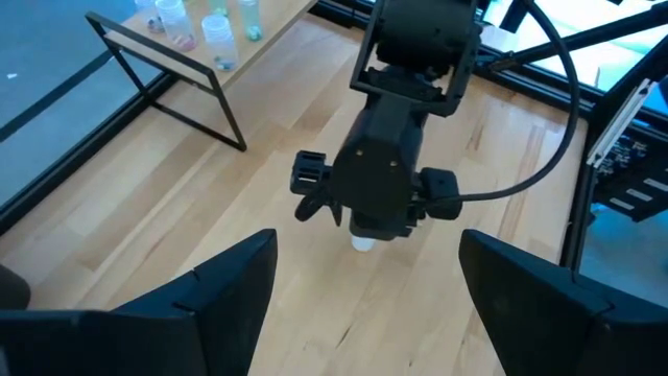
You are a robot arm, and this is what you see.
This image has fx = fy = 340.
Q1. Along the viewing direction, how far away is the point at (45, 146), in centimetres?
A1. 156.1 cm

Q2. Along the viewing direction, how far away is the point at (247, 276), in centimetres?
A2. 8.3 cm

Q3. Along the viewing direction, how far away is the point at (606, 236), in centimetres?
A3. 136.5 cm

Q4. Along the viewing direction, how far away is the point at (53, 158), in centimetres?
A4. 153.0 cm

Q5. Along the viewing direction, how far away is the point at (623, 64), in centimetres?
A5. 72.0 cm

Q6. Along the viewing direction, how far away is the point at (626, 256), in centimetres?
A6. 132.7 cm

